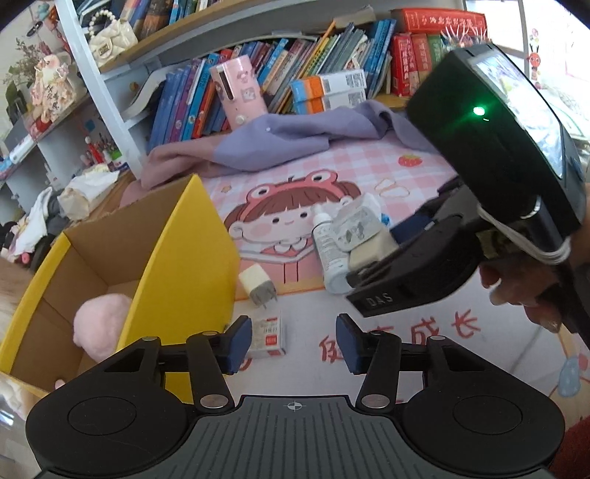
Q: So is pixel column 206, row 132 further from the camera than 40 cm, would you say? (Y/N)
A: Y
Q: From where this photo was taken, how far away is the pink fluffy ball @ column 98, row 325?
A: 20.5 cm
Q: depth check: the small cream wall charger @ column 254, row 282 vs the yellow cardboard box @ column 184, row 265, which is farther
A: the small cream wall charger
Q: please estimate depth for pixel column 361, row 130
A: 44.3 cm
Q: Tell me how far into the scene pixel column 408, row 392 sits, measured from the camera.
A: 17.4 cm
